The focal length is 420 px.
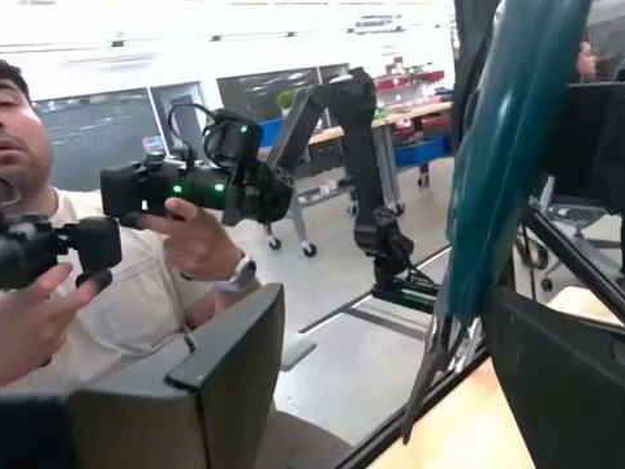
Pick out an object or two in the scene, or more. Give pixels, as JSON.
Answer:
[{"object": "person", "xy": [110, 302]}]

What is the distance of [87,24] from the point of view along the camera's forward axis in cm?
454.3

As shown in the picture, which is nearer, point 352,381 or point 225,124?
point 225,124

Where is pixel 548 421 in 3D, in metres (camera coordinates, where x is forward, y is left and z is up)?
(0.075, -0.044, -0.035)

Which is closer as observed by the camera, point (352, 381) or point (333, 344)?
point (352, 381)

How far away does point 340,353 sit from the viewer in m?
2.19

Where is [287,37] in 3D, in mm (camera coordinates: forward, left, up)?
(5126, 297, 2386)

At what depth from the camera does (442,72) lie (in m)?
5.22

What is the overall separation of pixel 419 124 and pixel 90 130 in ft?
11.59

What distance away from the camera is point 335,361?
6.995ft

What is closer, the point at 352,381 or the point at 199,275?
the point at 199,275

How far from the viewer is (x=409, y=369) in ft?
6.30

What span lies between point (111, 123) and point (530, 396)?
17.218 feet

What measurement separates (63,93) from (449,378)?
5.17 m

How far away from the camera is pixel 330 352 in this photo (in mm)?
2223

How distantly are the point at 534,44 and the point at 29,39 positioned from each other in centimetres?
550.3

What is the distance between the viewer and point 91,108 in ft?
15.17

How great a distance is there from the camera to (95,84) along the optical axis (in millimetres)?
4658
